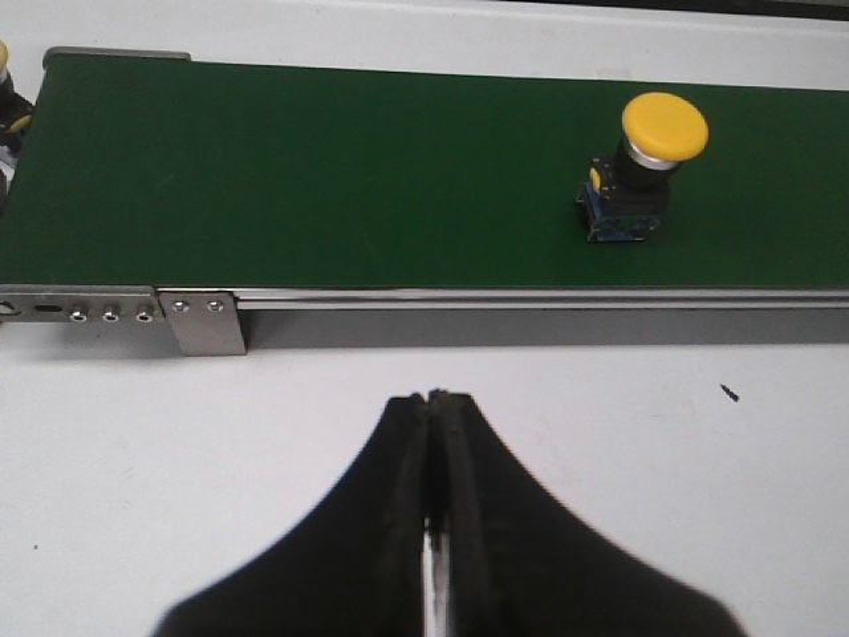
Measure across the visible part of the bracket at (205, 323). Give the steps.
True size ≈ 3.3 cm
Edges: (170, 323), (239, 323)
Size in the image = 239 - 170 = 69 px
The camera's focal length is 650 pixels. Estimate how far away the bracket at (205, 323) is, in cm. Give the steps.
Depth = focal length × true size / size in the image = 650 × 3.3 / 69 = 31.1 cm
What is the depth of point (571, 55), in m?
0.524
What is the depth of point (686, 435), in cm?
37.1
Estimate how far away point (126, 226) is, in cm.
31.6
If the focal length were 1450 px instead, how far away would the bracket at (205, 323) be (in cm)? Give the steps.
Depth = focal length × true size / size in the image = 1450 × 3.3 / 69 = 69.3 cm
